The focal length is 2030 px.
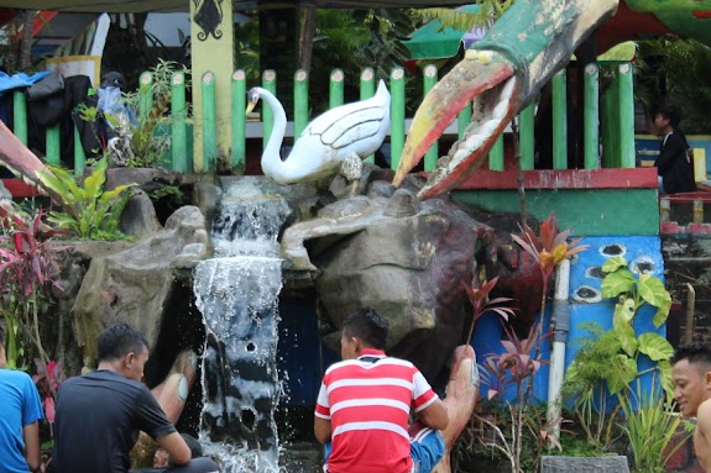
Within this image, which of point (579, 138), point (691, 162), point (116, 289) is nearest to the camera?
point (116, 289)

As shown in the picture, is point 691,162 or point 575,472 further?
point 691,162

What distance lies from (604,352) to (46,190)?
158 inches

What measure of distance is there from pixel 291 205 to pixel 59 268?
1.74 m

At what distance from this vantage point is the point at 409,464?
9.57 m

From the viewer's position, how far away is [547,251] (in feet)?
46.4

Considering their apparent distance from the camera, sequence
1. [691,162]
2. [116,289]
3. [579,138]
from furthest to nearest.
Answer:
[691,162], [579,138], [116,289]

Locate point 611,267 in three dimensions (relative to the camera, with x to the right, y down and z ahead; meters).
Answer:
(1.81, 0.22, 14.52)

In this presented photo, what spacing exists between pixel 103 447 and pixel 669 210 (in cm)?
1025

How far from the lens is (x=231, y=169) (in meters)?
15.1

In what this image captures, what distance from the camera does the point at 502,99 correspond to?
1403 cm

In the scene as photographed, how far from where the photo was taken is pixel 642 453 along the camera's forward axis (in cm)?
1346

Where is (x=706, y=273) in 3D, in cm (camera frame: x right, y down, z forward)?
(269, 29, 1576)

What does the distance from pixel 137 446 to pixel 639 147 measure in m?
11.8

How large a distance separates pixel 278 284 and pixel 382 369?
12.1 feet

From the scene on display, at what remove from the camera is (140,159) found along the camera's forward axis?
14943mm

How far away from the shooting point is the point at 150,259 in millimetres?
13193

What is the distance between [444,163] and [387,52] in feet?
28.5

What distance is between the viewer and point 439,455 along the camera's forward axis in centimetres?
1069

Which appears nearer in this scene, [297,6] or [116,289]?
[116,289]

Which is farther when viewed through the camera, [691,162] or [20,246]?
[691,162]

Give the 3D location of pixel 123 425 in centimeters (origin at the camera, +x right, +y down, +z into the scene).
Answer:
(-105, 85, 912)

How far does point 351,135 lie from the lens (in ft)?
46.1
